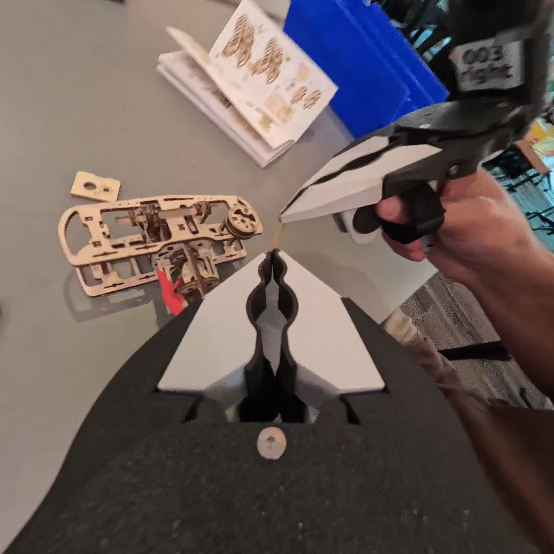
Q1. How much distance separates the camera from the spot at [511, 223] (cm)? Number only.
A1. 16.7

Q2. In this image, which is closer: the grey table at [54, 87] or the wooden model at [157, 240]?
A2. wooden model

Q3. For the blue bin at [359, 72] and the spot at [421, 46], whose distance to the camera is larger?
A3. spot at [421, 46]

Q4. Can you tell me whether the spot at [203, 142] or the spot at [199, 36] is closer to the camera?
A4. spot at [203, 142]

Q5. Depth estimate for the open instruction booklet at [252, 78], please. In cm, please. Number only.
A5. 32.9

